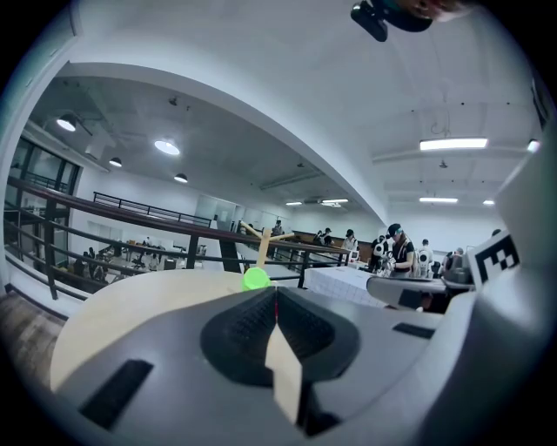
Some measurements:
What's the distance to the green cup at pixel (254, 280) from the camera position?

0.25m

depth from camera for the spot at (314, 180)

5.02m

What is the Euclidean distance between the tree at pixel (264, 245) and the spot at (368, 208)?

3.59m

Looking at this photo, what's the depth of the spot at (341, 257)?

2.39m

